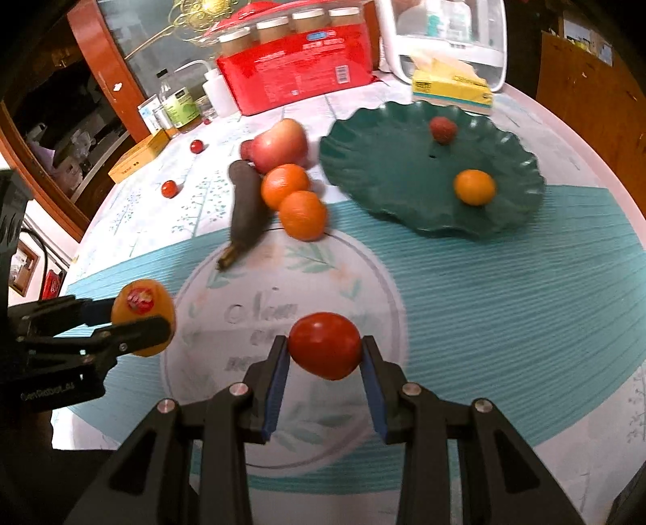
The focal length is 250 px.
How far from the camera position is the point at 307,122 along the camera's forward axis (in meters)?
0.330

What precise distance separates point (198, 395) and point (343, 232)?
17.7cm

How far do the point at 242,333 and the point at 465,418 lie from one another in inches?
6.18

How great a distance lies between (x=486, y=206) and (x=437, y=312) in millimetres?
109

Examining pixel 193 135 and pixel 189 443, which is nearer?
pixel 189 443

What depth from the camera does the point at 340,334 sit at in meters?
0.104

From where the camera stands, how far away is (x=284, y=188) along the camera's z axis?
0.195m

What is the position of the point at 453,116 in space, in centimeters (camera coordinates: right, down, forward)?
(17.2, -21.6, 24.4)

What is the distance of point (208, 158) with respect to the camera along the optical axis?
344mm

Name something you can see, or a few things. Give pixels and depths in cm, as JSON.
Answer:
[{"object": "tomato", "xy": [324, 350], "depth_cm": 10.2}]

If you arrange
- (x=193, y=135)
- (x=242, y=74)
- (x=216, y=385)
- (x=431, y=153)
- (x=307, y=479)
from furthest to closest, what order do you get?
(x=193, y=135) → (x=242, y=74) → (x=431, y=153) → (x=216, y=385) → (x=307, y=479)

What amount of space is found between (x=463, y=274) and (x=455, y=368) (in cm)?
6.9

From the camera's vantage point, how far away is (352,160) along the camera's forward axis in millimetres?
236

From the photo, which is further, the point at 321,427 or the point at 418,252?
the point at 418,252

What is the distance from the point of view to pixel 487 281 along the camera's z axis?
0.154 meters

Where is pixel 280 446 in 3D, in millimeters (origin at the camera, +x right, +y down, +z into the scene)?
(-29, 107, 130)

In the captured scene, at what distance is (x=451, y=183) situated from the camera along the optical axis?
198mm

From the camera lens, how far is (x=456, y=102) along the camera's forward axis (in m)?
0.277
